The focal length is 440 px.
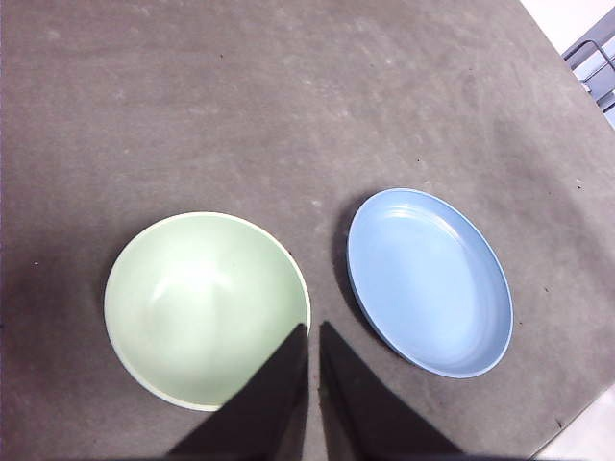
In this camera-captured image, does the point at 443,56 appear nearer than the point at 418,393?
No

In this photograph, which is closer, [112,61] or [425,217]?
[112,61]

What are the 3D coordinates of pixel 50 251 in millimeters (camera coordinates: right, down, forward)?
(-188, 14, 312)

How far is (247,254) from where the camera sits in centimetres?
34.4

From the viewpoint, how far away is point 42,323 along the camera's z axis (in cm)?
28.9

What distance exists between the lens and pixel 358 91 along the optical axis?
568mm

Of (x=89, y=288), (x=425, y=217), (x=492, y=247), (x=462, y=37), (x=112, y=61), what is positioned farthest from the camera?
(x=462, y=37)

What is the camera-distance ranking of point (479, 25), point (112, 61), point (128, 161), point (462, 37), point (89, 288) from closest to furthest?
1. point (89, 288)
2. point (128, 161)
3. point (112, 61)
4. point (462, 37)
5. point (479, 25)

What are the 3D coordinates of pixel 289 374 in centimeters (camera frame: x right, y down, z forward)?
(-0.5, 3.0, 9.2)

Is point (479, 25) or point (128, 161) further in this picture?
point (479, 25)

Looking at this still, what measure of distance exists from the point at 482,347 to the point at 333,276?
6.55 inches

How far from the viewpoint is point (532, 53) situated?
0.898m

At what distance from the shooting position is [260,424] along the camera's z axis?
7.5 cm

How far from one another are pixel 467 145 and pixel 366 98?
168mm

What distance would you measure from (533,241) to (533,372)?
0.187 m

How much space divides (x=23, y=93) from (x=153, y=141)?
0.345ft

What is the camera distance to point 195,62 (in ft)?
1.513

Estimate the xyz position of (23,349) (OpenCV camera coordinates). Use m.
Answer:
(-0.185, 0.075, 0.277)

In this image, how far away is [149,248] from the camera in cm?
30.1

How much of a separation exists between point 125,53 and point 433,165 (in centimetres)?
37.6

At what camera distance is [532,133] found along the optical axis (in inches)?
28.78

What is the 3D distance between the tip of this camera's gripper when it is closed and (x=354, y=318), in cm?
28.2

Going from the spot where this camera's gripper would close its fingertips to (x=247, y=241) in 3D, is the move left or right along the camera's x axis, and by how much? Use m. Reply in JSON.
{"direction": "left", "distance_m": 0.054}

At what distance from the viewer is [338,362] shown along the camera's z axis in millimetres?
97

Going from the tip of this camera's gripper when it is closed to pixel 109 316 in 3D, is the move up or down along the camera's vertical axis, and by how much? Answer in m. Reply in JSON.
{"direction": "down", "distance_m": 0.020}

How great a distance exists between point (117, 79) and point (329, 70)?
26.1 cm

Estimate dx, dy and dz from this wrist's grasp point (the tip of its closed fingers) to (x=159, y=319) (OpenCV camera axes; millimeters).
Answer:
(-113, 34, 194)
